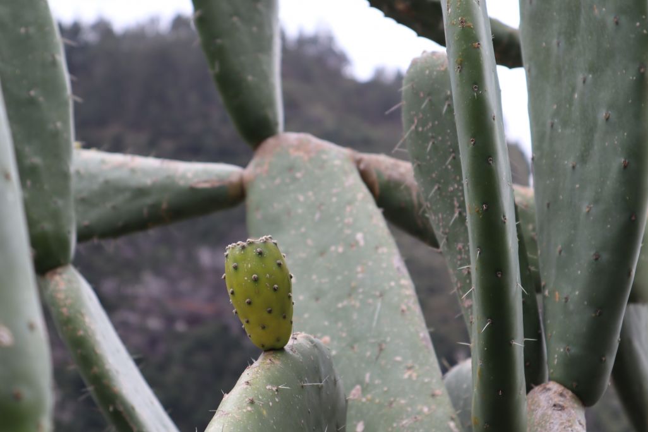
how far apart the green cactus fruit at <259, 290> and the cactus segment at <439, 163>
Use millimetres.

223

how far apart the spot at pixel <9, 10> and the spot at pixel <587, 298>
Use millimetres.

653

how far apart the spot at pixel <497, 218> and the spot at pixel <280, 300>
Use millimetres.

166

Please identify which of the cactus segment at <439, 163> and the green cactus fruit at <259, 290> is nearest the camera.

green cactus fruit

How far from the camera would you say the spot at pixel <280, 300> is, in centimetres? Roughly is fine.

92

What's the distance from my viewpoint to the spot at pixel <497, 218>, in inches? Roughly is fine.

34

